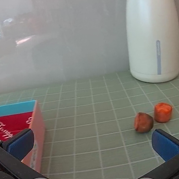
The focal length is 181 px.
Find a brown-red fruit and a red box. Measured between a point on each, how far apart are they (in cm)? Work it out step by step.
Brown-red fruit: pixel (143, 125), depth ≈ 25.4 cm
Red box: pixel (37, 119), depth ≈ 26.6 cm
Gap across the image ≈ 16.1 cm
Depth gap = 26.6 - 25.4 = 1.2 cm
Straight-line distance = sqrt(gap across the image^2 + depth gap^2) = sqrt(16.1^2 + 1.2^2) = 16.1 cm
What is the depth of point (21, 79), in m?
0.524
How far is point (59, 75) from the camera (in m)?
0.525
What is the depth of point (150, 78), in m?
0.399
